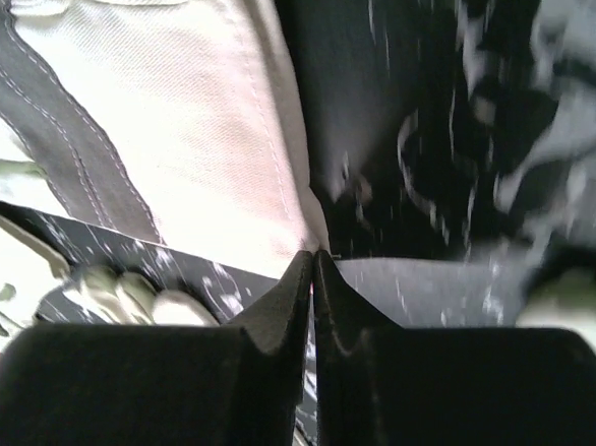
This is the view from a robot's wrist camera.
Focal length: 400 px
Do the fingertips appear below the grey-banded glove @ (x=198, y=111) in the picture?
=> yes
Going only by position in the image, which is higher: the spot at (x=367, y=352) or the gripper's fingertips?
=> the gripper's fingertips
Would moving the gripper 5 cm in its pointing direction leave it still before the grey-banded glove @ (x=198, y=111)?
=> no
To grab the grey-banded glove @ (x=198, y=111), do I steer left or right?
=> left
